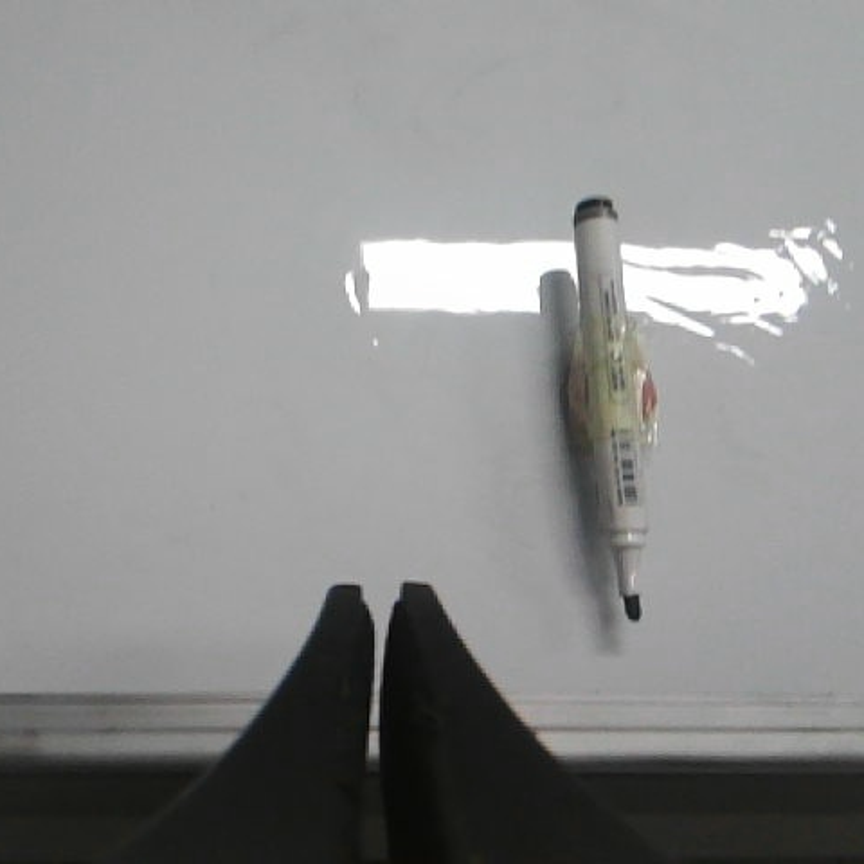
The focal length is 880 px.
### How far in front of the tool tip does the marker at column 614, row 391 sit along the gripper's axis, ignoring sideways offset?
6.8 inches

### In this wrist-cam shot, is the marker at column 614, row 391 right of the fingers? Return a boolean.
True

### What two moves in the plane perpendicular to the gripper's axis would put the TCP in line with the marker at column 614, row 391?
Right by 3.1 inches, down by 1.1 inches

